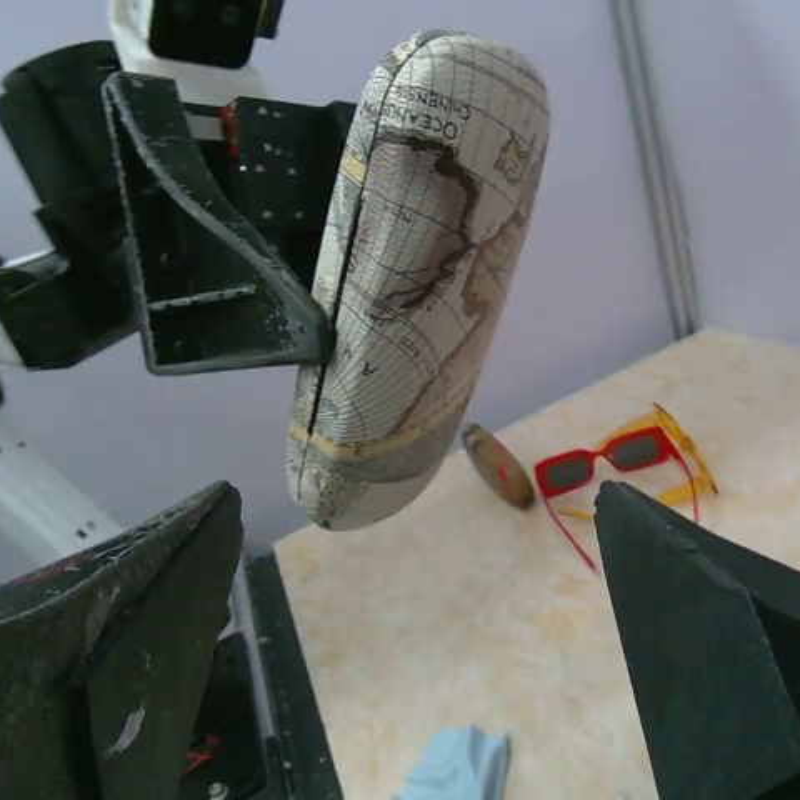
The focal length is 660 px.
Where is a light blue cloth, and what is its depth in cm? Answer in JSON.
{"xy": [464, 765], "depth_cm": 45.5}
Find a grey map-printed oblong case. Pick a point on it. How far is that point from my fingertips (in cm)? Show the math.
Where the fingertips would meet: at (423, 494), depth ≈ 14.9 cm
Grey map-printed oblong case: at (437, 179), depth ≈ 16.2 cm
Ahead = object depth - fingertip depth = 16.2 - 14.9 = 1.3 cm
Right of the fingertips ≈ 0.3 cm
Down from the fingertips ≈ -7.6 cm
Total distance = sqrt(ahead^2 + right^2 + down^2) = sqrt(1.3^2 + 0.3^2 + (-7.6)^2) = 7.7 cm
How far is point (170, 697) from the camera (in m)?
0.11
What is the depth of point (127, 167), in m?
0.21
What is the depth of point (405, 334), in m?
0.18
